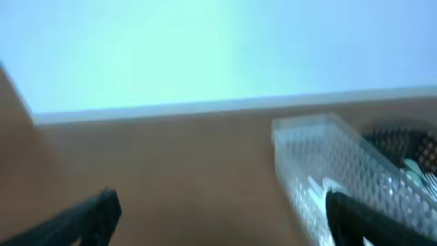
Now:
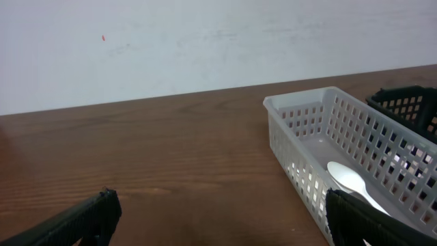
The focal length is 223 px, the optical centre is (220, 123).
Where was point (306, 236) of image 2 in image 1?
out of view
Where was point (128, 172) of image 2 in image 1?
[153, 187]
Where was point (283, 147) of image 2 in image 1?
[285, 175]
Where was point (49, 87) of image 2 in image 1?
[82, 103]
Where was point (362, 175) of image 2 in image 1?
hidden
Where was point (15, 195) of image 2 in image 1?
[62, 201]
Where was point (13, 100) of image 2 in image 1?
[52, 112]
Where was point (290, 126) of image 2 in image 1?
[293, 155]
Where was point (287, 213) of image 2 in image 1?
[286, 233]
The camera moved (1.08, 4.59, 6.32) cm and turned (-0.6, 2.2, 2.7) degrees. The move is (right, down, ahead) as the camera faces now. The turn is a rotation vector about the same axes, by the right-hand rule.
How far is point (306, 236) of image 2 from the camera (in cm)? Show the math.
Match in image 1: out of view, so can't triangulate
Depth ≈ 24.8 cm
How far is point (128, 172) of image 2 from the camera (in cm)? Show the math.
Match in image 1: (153, 187)
Lens distortion: small
Without the rotation = (153, 187) rotated by (0.6, -2.2, -2.7) degrees = (147, 189)
Disparity in x = 147 - 128 = 19 px
Pixels from centre = 147 - 220 = -73 px
Depth = (focal length × move right - pixels from centre × move ahead) / disparity = (223 × 1.08 - (-73) × 6.32) / 19 = (240.84 - (-461.36)) / 19 = 702.2 / 19 = 37.0 cm
